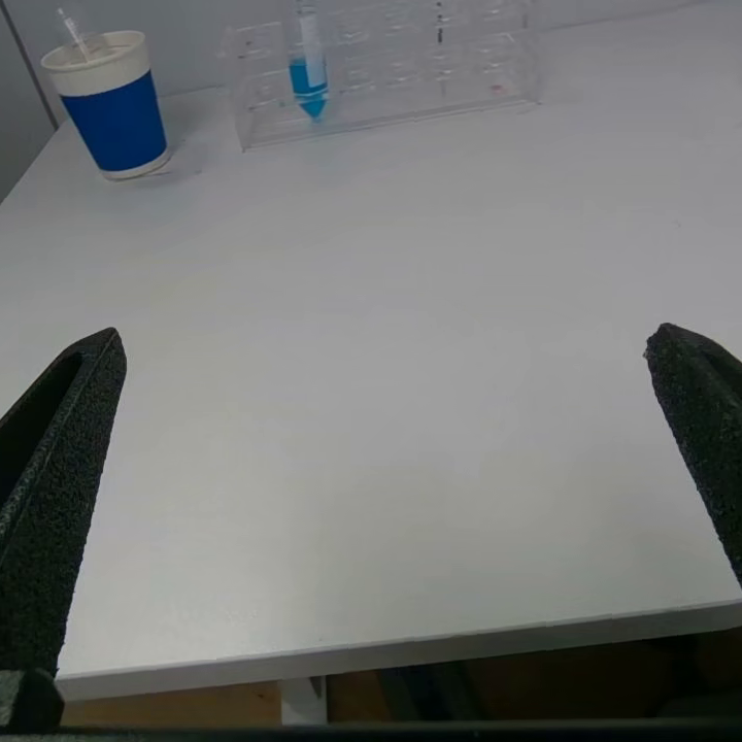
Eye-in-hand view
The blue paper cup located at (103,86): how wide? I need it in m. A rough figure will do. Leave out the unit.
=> 0.06
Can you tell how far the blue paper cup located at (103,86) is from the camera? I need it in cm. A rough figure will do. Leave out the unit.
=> 48
